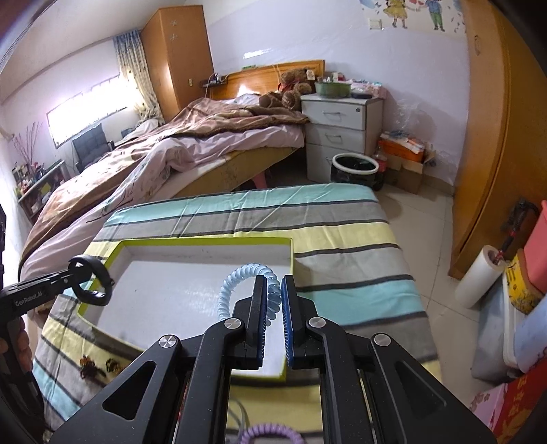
[INFO] distance from camera to the white nightstand near (x=342, y=126): 99.8 centimeters
[INFO] viewer distance to the striped cloth near (x=342, y=232): 27.3 centimeters
[INFO] viewer distance to the unmade bed near (x=191, y=150): 83.0 centimeters
[INFO] viewer distance to the spot at pixel (x=165, y=138): 77.8 centimeters
[INFO] line length the striped cloth near (x=342, y=232) to the white nightstand near (x=342, y=126): 96.1 centimeters
[INFO] the spot at pixel (x=301, y=250) vs the spot at pixel (x=394, y=275) farther: the spot at pixel (x=301, y=250)
[INFO] the spot at pixel (x=155, y=202) vs the spot at pixel (x=149, y=168) nearer camera: the spot at pixel (x=155, y=202)
[INFO] far object the spot at pixel (x=142, y=327) vs the spot at pixel (x=448, y=286): the spot at pixel (x=448, y=286)
